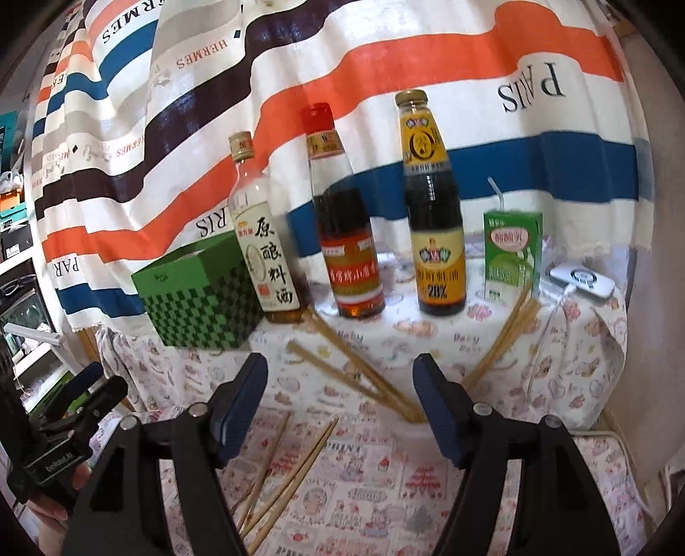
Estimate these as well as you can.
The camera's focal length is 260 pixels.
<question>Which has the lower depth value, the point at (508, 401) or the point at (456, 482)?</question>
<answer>point at (456, 482)</answer>
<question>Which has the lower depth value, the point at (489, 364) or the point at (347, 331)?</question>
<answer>point at (489, 364)</answer>
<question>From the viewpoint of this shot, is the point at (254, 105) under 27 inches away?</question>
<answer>yes</answer>
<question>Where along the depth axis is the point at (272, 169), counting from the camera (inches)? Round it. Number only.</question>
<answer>11</answer>
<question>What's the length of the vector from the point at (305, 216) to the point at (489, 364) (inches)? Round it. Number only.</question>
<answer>10</answer>
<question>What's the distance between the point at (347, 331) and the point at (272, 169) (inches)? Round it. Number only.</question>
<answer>9</answer>
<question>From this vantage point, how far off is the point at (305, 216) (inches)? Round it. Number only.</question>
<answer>12</answer>
